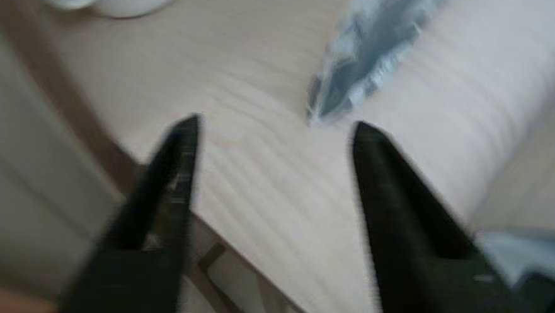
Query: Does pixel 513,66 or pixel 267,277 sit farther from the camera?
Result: pixel 513,66
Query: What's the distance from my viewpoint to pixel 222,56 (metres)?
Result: 0.295
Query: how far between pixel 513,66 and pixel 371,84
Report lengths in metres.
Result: 0.098
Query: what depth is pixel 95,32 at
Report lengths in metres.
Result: 0.315
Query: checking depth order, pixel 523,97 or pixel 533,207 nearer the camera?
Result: pixel 523,97
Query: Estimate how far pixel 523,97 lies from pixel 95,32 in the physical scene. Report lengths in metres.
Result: 0.313
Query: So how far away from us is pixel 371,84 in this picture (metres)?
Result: 0.272
